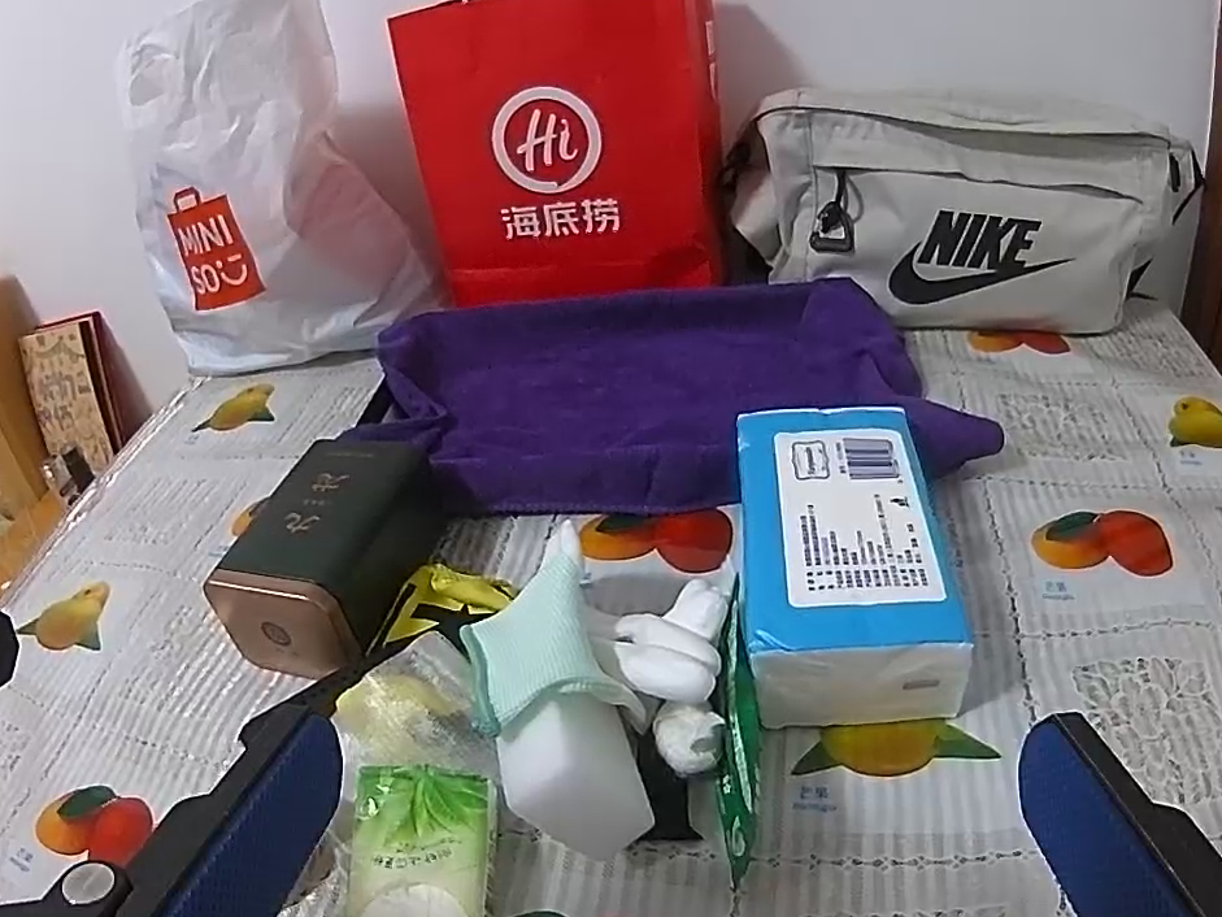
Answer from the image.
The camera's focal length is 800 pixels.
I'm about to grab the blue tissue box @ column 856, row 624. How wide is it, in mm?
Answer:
89 millimeters.
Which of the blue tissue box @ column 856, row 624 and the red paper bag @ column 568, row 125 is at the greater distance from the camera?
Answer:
The red paper bag.
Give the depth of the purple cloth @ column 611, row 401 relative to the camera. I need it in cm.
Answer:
53.7 centimeters.
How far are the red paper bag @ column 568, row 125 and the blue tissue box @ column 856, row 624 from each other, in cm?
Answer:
43.2 centimeters.
